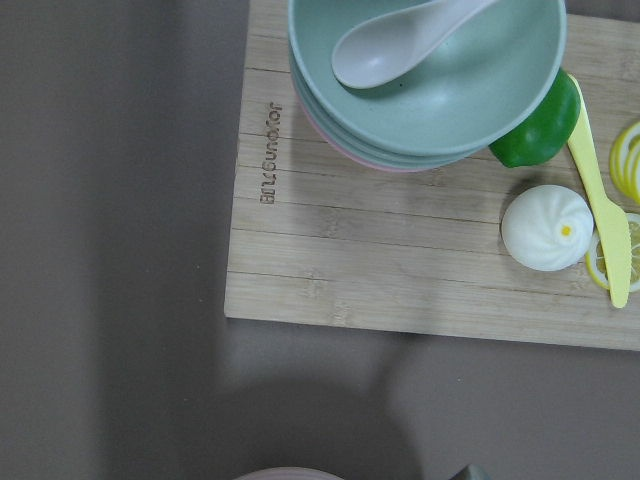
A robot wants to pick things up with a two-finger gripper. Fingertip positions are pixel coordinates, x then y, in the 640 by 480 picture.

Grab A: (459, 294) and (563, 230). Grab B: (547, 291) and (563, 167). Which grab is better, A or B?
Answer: B

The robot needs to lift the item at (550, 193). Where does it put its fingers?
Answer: [[533, 284], [543, 170]]

